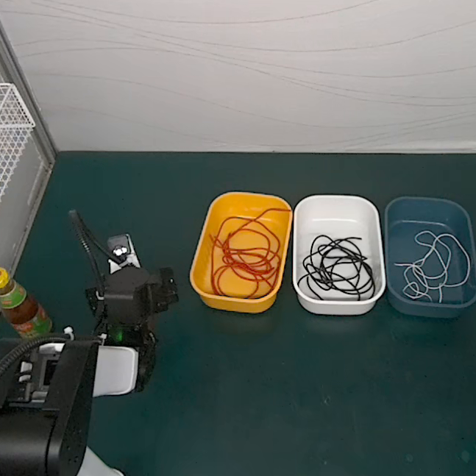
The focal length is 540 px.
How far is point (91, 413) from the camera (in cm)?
51.3
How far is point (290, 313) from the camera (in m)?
0.983
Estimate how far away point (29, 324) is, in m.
0.876
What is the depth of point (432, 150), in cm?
128.4
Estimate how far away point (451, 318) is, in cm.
97.4
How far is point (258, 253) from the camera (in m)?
1.060
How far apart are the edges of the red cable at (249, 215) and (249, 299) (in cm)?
17.8
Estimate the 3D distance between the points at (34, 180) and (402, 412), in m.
0.917
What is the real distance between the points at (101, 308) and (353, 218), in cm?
54.1
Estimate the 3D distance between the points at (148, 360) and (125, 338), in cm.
5.0
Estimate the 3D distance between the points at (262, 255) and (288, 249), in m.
0.081
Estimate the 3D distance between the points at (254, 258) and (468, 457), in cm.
49.6
